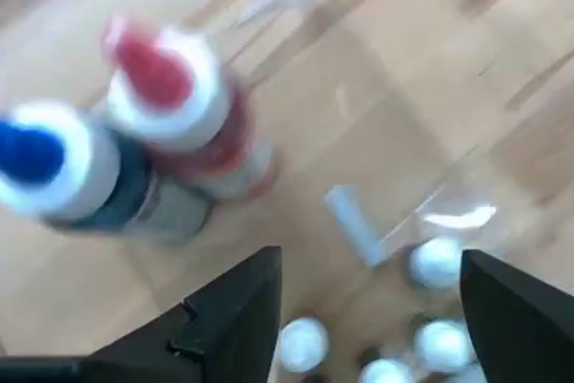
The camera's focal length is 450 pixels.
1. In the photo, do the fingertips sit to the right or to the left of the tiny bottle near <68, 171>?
right
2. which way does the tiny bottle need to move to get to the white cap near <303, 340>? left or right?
right
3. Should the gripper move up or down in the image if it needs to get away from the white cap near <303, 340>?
up
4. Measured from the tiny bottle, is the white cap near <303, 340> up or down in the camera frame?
down
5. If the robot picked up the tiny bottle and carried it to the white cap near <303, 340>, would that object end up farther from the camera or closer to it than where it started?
farther
